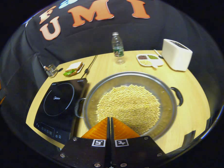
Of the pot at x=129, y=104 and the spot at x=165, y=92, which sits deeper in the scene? The pot at x=129, y=104.
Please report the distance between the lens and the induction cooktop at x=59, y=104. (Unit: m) 0.249 m.
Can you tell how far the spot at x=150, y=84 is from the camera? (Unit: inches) 9.9 in.
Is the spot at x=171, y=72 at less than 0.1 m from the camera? No.
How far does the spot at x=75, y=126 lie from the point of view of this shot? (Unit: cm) 22.7 cm.
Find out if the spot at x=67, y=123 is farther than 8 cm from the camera Yes.
